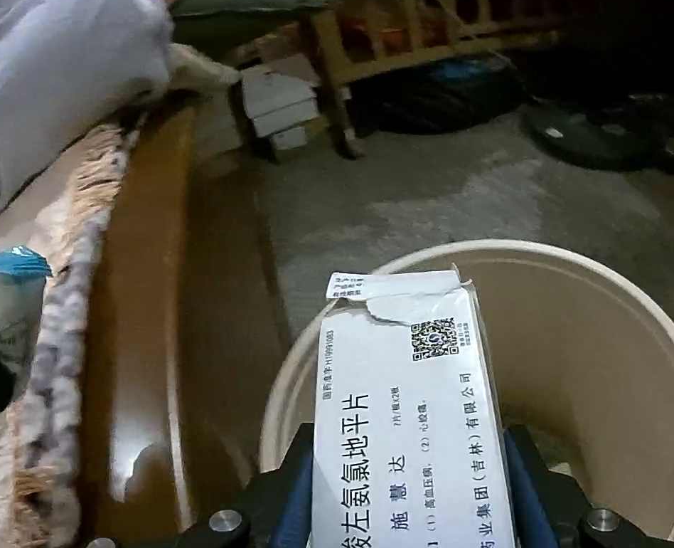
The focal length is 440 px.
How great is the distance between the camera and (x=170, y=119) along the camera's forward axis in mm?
435

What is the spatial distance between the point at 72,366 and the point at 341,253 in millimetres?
717

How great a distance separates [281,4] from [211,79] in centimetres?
12.7

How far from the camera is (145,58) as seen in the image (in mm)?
379

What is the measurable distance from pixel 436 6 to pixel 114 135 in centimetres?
82.1

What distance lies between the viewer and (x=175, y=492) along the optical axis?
158mm

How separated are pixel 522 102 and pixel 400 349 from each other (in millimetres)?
1181

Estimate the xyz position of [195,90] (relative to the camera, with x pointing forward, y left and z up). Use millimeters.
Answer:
(474, 173, 219)

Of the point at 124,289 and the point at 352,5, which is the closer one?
the point at 124,289

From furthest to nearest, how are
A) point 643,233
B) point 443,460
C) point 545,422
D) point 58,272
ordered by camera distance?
point 643,233 → point 545,422 → point 58,272 → point 443,460

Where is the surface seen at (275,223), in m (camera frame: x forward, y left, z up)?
(1.006, 0.143, 0.118)

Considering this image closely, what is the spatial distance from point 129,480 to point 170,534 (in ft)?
0.114

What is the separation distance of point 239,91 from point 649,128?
3.569ft

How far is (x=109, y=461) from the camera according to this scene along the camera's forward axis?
0.172m

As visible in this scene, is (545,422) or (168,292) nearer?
(168,292)

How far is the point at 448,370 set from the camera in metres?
0.116

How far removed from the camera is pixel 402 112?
106.9cm

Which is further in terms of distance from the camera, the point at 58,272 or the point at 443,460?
the point at 58,272

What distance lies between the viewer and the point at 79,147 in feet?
1.306

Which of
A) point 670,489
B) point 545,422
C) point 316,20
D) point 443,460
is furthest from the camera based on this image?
point 316,20

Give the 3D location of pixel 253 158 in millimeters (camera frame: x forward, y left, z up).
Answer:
(1186, 238, 322)

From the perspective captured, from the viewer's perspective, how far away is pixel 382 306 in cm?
13.8

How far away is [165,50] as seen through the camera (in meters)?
0.391
